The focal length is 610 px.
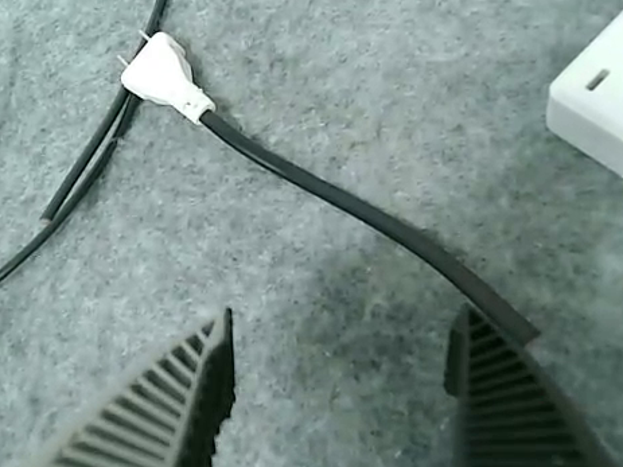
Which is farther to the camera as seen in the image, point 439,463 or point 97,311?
point 97,311

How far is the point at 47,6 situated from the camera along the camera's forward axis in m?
0.228

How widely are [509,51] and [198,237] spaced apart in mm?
99

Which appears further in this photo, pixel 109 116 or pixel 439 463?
pixel 109 116

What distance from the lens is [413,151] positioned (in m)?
0.162

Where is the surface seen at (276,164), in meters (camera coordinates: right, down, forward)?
(-0.010, -0.019, 0.167)

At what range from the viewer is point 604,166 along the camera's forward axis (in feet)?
0.477

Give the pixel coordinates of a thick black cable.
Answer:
[368, 221]

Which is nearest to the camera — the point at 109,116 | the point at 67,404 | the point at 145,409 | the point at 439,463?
the point at 145,409

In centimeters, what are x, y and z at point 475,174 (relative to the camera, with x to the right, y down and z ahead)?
(4.1, -1.5, 15.4)

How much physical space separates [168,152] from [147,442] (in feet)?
0.375

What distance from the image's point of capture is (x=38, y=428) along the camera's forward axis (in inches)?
6.73

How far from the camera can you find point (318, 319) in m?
0.155

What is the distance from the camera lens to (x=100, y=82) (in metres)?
0.207

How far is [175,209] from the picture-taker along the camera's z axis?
180 mm

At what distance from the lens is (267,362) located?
156 millimetres

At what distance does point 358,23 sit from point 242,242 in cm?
7.4
